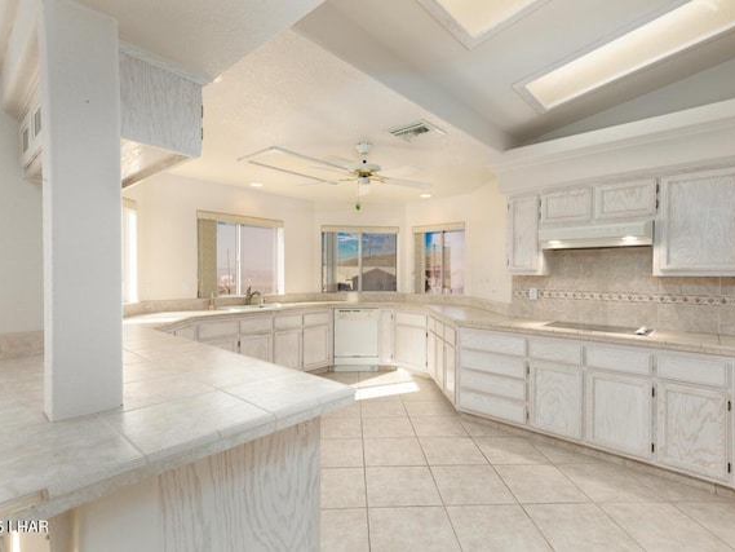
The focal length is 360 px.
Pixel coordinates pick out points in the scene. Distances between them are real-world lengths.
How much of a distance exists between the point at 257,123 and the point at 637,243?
3.06 meters

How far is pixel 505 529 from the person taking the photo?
198cm

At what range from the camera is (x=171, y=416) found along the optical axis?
3.40 feet

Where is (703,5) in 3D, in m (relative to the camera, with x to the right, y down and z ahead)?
(2.01, -1.62, 2.16)

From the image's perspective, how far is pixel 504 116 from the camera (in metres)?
3.10

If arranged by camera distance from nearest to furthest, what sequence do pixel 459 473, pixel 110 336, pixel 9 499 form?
1. pixel 9 499
2. pixel 110 336
3. pixel 459 473

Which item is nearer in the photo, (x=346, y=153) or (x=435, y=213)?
(x=346, y=153)

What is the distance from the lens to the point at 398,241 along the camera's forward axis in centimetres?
566

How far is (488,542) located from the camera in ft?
6.17

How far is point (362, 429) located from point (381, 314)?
2.08 m

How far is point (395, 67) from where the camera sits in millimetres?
2207

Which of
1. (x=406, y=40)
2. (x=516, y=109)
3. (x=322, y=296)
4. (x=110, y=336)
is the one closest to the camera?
(x=110, y=336)

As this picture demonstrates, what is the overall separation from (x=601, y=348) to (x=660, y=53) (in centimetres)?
212

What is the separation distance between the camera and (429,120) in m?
2.62

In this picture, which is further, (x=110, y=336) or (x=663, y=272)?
(x=663, y=272)

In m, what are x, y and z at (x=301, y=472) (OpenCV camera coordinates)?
(-0.23, 0.68, 1.26)

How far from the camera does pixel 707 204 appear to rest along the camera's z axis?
256 centimetres

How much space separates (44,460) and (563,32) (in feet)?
9.74

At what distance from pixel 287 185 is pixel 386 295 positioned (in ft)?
7.14

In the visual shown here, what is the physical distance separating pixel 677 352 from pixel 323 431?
2705 mm

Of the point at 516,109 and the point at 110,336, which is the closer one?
the point at 110,336

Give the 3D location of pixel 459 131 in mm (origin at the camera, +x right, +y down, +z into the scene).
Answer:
(708, -1115, 2788)

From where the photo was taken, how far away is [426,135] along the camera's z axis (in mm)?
2886
